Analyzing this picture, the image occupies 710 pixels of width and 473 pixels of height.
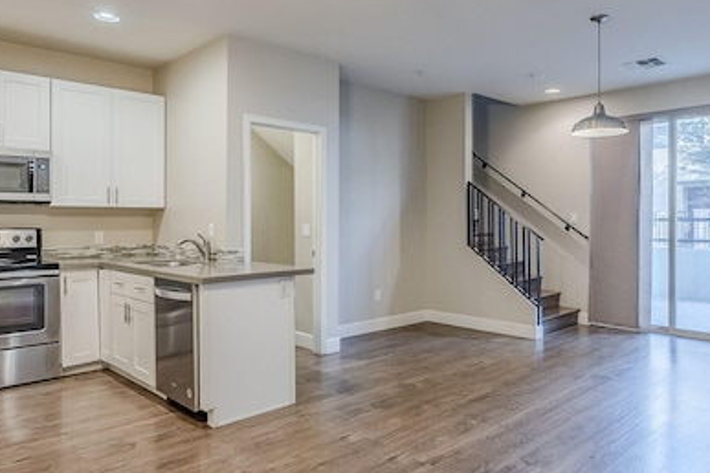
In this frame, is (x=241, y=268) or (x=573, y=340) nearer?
(x=241, y=268)

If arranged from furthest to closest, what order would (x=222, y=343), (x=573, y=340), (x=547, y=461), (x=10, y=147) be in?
(x=573, y=340) > (x=10, y=147) > (x=222, y=343) > (x=547, y=461)

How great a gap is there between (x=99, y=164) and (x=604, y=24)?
4.47 meters

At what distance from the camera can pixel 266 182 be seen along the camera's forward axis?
20.5 ft

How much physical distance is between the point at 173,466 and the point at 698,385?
3.74m

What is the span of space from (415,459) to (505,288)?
3458 millimetres

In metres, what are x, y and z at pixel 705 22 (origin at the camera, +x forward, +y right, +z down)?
(3.93, 2.72, -1.66)

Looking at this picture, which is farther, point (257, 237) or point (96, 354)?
point (257, 237)

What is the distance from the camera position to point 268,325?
375 centimetres

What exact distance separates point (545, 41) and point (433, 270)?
3228 mm

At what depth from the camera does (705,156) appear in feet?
18.0

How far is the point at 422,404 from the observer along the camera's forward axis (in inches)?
150

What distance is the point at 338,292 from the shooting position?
18.9 feet

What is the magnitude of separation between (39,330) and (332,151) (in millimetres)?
2846

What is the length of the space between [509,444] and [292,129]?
10.7 ft

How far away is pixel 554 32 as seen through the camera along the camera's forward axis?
4.27 m

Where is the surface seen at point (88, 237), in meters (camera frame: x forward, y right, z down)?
(5.43, -2.47, 0.00)

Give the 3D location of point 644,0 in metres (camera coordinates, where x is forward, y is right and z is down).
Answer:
(3.58, 2.03, -1.65)

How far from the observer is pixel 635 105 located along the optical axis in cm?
592

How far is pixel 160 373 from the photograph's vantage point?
395cm

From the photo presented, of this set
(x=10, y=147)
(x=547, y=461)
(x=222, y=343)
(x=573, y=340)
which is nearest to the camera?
(x=547, y=461)

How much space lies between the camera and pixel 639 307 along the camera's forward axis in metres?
5.96
